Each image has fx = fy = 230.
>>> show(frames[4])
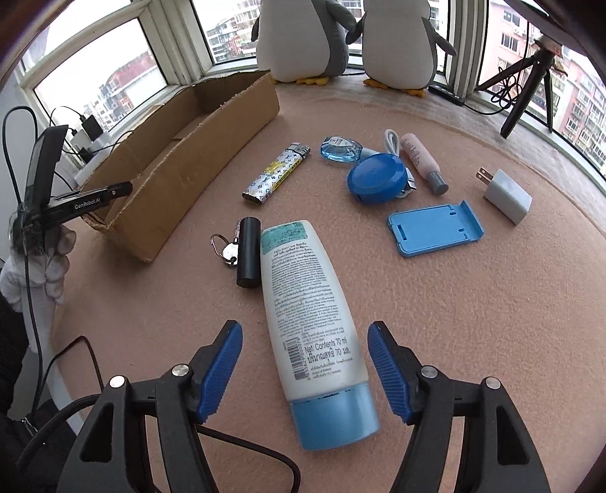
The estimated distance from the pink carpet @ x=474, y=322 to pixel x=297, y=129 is 26.3 cm.
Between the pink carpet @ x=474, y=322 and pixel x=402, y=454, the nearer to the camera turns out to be pixel x=402, y=454.
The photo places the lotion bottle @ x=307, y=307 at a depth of 12.0 cm.
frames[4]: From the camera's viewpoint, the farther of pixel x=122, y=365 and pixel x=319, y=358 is pixel x=122, y=365.
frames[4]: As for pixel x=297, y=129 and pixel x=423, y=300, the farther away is pixel x=297, y=129.
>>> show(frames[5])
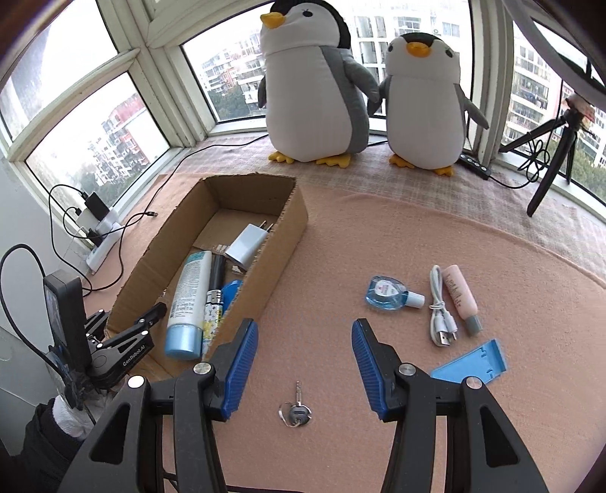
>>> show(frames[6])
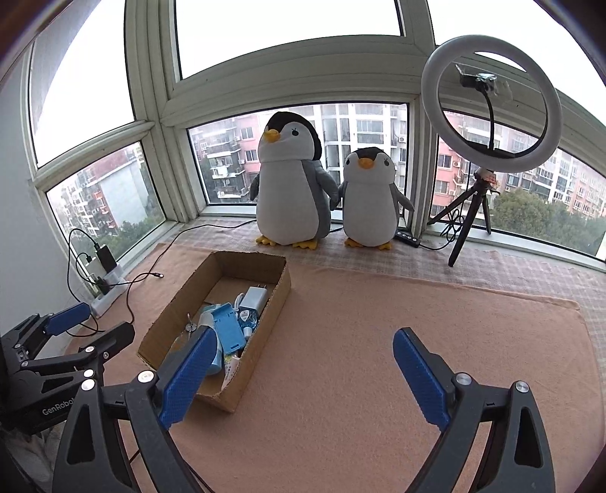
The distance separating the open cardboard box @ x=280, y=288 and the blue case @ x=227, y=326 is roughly 10.1 cm.
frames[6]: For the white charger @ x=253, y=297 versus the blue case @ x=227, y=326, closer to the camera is the blue case.
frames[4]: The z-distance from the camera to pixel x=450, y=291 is 13.9 cm.
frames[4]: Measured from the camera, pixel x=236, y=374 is 13.6 cm away.
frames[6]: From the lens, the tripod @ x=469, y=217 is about 38.1 cm away.
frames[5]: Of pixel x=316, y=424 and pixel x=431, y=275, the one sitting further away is pixel x=431, y=275.
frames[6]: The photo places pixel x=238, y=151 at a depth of 60.5 cm.
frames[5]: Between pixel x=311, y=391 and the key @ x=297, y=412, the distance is 2.3 cm.
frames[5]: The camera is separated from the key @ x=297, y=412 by 17.6 cm.
